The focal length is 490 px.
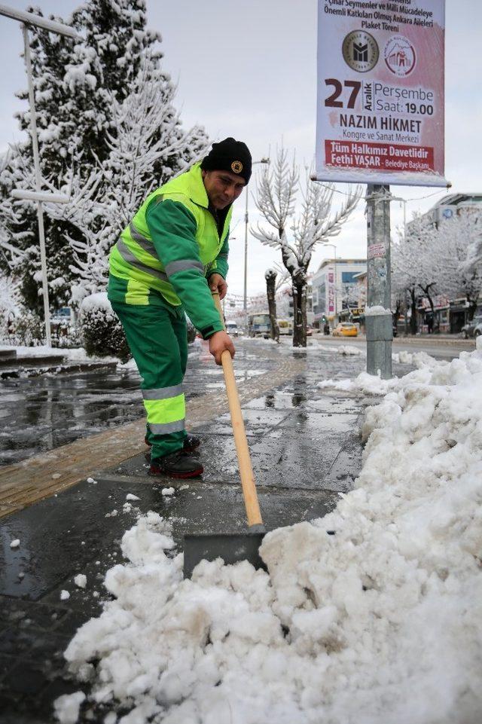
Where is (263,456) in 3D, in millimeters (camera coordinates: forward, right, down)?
(2967, 140, 574)

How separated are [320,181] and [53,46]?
15645 mm

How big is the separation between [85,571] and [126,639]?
44 cm

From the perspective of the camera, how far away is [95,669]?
47.5 inches

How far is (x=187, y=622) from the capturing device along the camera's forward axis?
1248 mm

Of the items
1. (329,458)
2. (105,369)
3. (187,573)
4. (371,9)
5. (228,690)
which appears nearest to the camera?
(228,690)

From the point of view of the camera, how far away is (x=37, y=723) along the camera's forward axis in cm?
105

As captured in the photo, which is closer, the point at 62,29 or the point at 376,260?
the point at 376,260

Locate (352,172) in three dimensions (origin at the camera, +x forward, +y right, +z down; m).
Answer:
(5.82, 1.34, -2.26)

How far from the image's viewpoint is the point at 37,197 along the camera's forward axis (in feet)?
32.4

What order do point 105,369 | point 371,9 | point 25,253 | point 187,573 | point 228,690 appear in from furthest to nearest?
point 25,253 > point 105,369 > point 371,9 > point 187,573 > point 228,690

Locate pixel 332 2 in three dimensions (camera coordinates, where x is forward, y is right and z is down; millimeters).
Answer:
(5664, 1066, -4184)

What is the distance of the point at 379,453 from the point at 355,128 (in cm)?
484

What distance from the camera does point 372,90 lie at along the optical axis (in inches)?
227

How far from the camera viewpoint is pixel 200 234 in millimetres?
2502

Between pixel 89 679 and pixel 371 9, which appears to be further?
pixel 371 9

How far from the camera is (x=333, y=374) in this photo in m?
7.46

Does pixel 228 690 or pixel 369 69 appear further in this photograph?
pixel 369 69

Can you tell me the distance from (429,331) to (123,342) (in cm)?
3746

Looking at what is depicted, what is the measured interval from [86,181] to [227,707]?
1661 cm

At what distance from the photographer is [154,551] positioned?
1.71m

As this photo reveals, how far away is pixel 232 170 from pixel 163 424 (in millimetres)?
1365

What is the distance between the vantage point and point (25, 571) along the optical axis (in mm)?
1652
